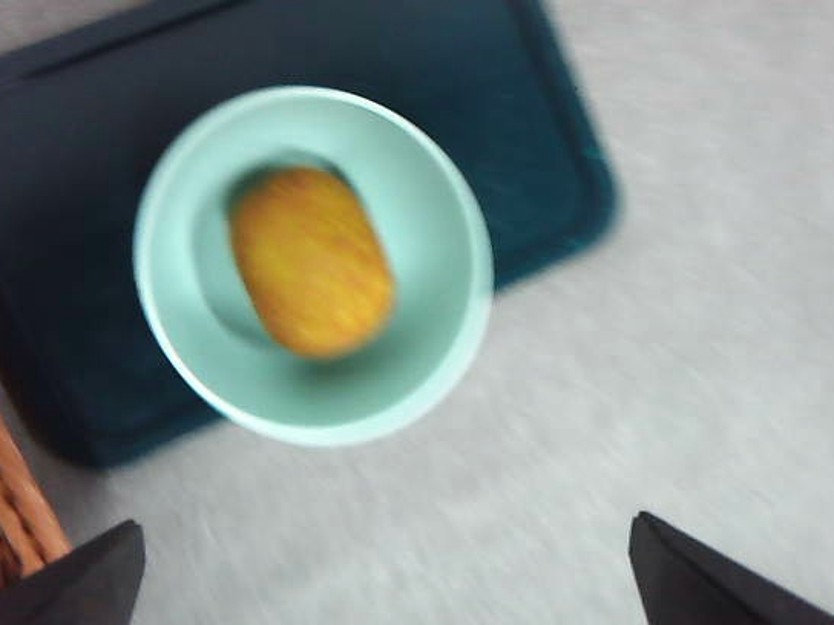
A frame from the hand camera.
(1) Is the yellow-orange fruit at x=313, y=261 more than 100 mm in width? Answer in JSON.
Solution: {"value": false}
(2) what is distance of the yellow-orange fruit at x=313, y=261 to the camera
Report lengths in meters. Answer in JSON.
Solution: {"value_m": 0.256}
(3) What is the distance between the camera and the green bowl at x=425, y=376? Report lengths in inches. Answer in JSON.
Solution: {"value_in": 10.3}
